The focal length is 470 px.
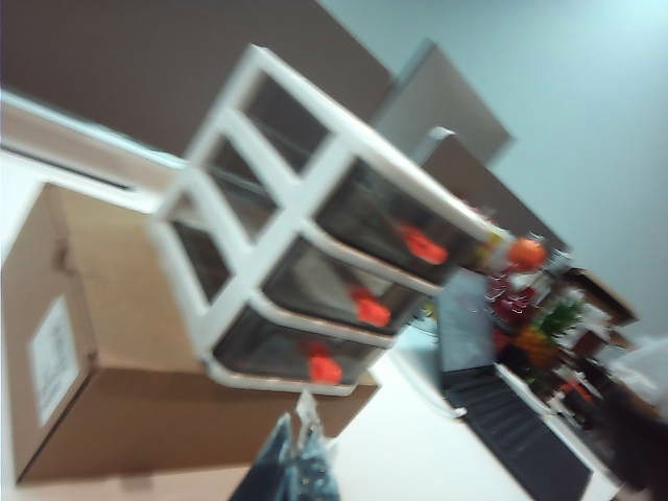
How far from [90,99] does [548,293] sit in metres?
0.88

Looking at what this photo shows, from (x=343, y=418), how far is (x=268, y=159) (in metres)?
0.23

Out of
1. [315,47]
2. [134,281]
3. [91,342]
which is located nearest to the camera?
[91,342]

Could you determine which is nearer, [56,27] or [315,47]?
[56,27]

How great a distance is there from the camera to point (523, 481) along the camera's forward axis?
60.3cm

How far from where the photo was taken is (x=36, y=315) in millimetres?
291

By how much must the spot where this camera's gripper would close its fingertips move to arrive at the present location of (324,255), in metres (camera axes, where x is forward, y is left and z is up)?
(0.166, 0.001, 0.036)

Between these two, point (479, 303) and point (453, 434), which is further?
point (479, 303)

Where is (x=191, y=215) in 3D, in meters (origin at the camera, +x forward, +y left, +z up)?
(0.350, 0.112, 0.027)

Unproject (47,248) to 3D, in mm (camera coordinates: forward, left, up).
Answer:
(307, 190, 2)

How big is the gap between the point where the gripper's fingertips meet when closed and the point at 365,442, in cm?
40.6

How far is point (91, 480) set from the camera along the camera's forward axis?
276mm

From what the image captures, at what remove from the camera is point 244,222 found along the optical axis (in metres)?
0.30

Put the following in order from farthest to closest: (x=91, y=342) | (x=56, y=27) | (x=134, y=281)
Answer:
(x=56, y=27) > (x=134, y=281) > (x=91, y=342)

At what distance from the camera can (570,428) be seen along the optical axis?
933 mm

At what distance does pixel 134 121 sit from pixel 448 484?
0.62 meters

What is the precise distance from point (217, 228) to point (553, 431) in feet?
2.51

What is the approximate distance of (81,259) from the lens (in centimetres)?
28.0

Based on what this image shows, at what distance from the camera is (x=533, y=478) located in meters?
0.62

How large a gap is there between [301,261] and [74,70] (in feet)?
1.70

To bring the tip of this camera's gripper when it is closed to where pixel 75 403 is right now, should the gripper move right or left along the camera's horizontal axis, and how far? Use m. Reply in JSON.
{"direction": "left", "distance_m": 0.123}

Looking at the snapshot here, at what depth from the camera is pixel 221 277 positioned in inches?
12.56

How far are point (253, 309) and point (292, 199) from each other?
0.07 metres

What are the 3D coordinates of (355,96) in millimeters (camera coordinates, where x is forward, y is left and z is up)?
(853, -22, 279)

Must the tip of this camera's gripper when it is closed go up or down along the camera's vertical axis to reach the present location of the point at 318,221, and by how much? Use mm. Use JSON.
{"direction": "up", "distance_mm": 54}

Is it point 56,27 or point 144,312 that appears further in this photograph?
point 56,27

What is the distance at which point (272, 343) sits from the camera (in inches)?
11.02
